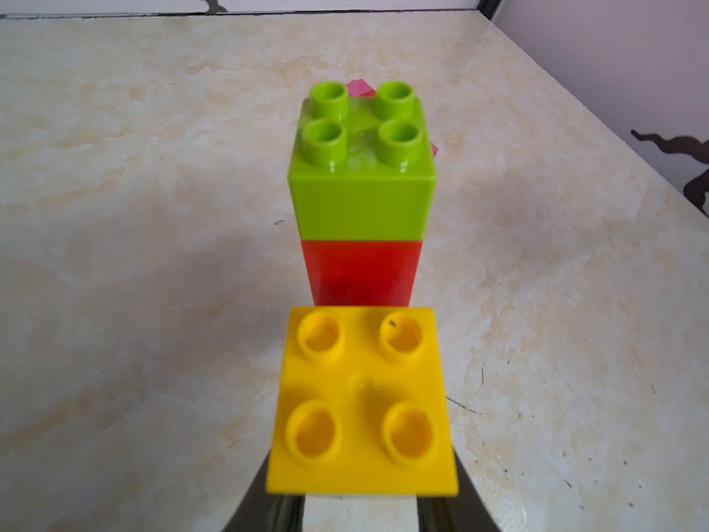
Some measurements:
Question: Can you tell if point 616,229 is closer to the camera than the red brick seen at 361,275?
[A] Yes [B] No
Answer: B

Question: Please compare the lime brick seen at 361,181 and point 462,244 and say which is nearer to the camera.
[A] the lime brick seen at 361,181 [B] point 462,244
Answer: A

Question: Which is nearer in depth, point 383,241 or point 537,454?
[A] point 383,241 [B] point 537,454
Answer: A

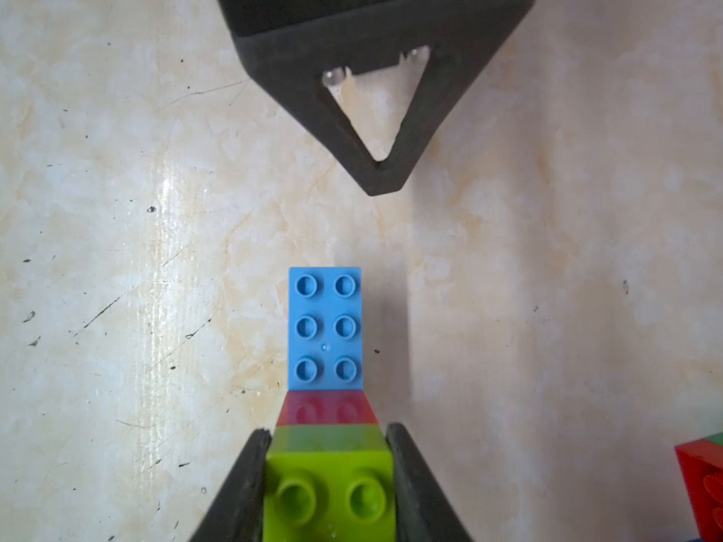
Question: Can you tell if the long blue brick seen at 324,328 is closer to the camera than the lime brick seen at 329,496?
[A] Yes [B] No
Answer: B

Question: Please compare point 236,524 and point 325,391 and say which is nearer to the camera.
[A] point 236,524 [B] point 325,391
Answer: A

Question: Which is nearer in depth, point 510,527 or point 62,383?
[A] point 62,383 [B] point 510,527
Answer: A

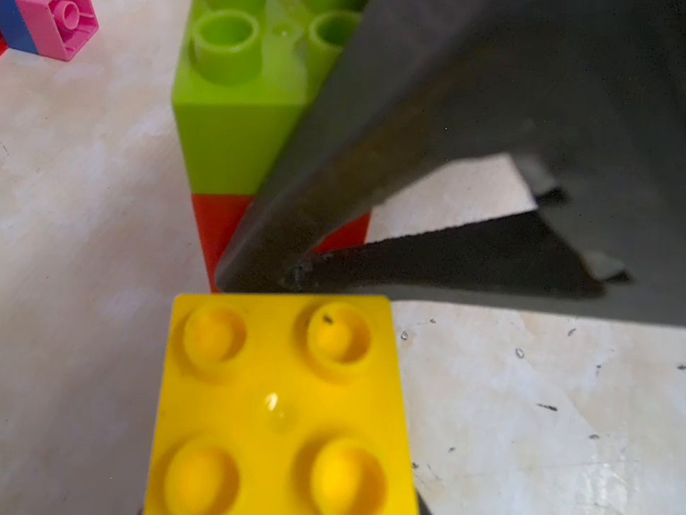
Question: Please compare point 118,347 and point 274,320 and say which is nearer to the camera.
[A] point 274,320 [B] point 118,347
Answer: A

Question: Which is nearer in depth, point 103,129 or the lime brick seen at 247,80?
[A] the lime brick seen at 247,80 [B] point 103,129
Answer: A

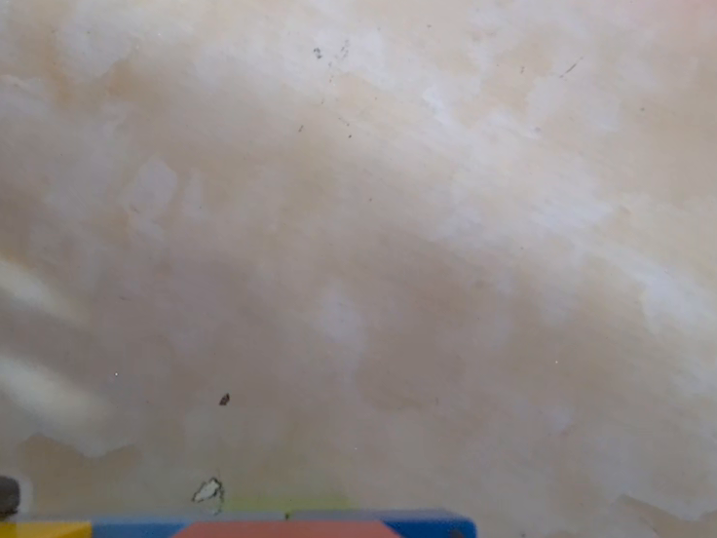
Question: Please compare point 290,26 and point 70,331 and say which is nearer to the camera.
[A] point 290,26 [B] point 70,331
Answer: B

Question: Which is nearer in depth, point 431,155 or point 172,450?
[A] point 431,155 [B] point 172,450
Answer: B

